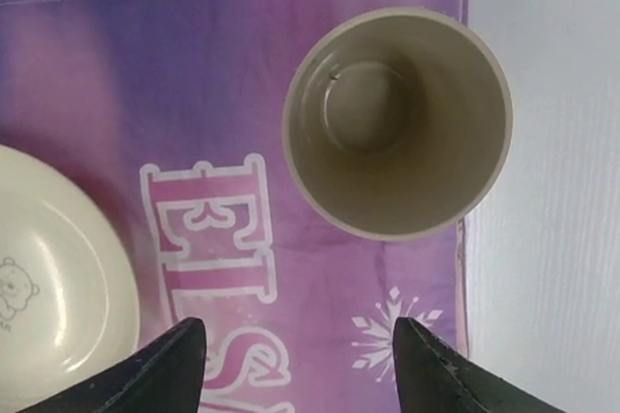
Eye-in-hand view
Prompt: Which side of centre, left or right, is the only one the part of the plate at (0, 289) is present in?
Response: Left

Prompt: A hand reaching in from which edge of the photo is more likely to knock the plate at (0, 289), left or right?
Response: Left

